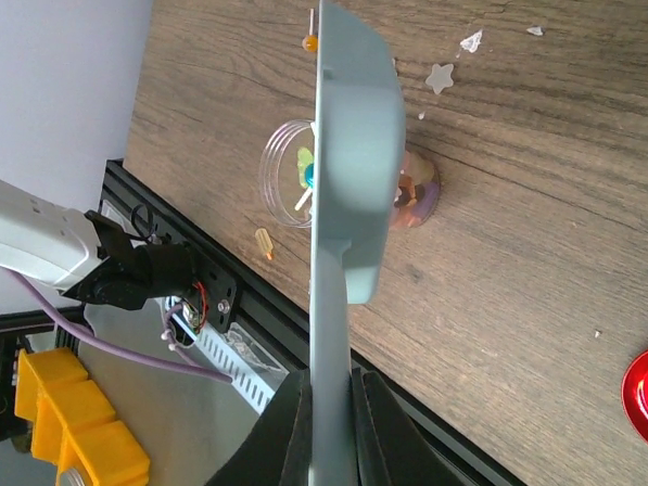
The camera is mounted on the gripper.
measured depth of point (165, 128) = 57 cm.
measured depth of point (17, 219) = 33 cm.
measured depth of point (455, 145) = 30 cm.
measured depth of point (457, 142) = 30 cm.
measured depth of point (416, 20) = 32 cm.
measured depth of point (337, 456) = 7 cm.
